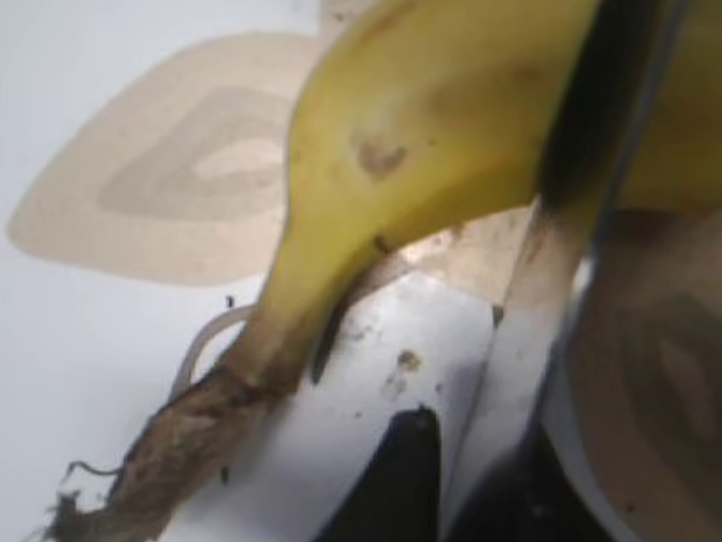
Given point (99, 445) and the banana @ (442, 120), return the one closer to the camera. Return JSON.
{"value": "banana @ (442, 120)"}
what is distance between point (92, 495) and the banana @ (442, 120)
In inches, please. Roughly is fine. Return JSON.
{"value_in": 3}
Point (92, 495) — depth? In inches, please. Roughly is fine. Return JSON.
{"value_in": 5}
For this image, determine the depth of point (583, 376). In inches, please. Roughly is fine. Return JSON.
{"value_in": 5}
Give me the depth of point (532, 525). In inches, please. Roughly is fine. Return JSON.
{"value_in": 3}
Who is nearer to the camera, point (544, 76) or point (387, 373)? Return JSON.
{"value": "point (544, 76)"}
